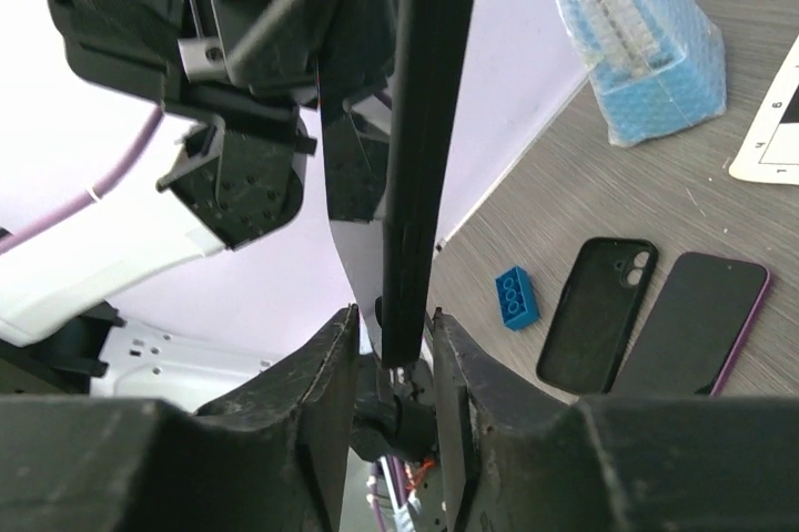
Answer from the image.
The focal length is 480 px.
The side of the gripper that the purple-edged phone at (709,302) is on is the right.
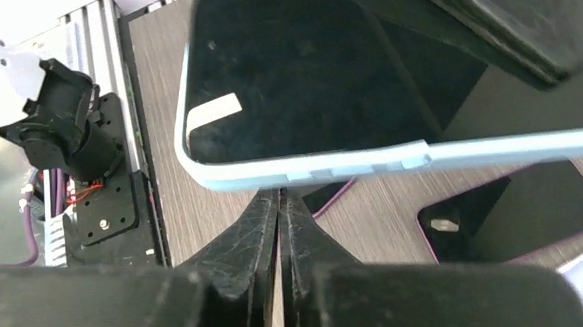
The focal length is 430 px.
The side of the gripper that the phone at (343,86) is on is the right.
